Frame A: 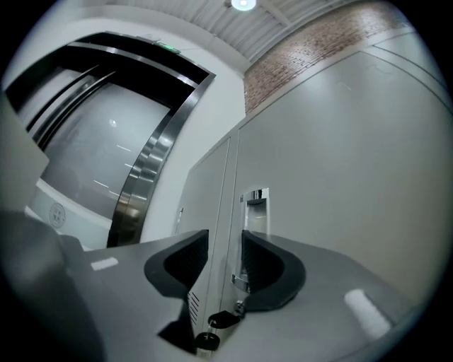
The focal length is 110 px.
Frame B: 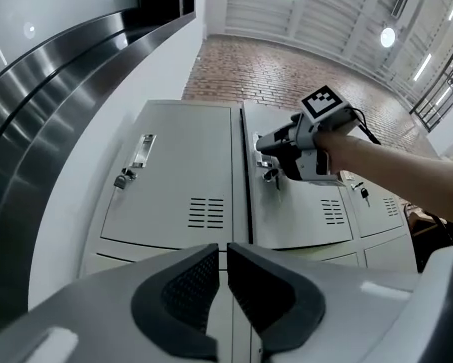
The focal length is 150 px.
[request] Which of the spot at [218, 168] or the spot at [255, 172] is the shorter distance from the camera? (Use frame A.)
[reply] spot at [255, 172]
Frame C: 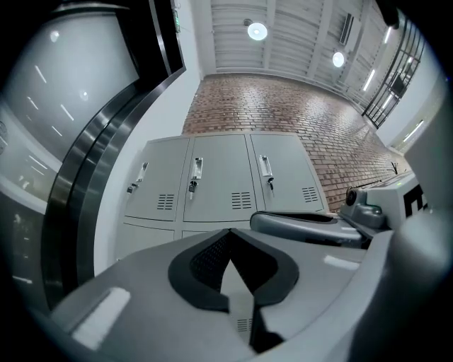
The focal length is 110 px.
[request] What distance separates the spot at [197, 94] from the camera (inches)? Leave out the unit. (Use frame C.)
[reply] 66.9
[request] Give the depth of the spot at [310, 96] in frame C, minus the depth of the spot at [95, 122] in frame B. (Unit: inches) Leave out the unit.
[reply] 61.6
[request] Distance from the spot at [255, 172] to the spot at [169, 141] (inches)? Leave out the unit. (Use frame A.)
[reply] 19.2
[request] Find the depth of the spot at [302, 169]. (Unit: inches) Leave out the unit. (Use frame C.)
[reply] 17.0
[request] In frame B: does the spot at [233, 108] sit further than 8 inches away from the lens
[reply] yep
